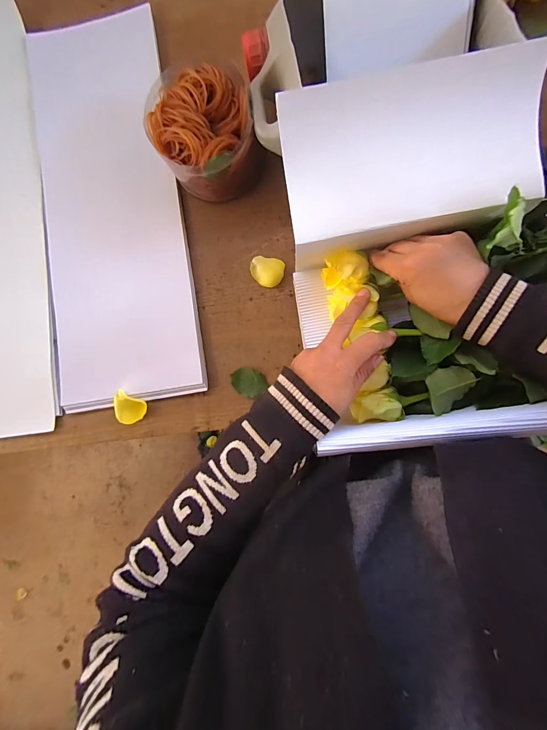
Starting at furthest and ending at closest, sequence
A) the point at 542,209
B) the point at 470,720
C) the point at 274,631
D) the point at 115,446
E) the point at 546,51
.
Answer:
the point at 115,446, the point at 542,209, the point at 546,51, the point at 274,631, the point at 470,720

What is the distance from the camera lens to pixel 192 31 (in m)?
0.453

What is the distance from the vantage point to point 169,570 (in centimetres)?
28.3

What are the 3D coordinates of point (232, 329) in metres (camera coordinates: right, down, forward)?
(-0.059, -0.057, 0.465)

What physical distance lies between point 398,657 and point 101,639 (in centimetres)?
20.8

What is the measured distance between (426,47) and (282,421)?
0.448 meters

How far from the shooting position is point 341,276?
321mm

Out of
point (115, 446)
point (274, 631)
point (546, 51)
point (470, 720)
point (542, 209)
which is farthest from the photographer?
point (115, 446)

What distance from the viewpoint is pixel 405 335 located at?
0.332 m

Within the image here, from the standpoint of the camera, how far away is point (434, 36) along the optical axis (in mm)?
333

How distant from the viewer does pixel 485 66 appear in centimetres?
23.3

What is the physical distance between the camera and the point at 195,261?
46.5 cm

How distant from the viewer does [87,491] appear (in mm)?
1441

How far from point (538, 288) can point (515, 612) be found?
0.214 meters

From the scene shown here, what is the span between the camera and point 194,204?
456mm

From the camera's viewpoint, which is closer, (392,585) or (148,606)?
(392,585)

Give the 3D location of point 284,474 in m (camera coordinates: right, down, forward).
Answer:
(0.008, 0.082, 0.279)

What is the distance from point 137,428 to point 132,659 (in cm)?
28.1

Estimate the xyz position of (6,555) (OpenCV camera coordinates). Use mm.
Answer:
(-1159, 793, 1541)

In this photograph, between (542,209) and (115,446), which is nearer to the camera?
(542,209)

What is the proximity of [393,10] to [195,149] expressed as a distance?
268mm

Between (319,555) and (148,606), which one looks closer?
(319,555)

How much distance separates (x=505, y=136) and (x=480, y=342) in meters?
0.173
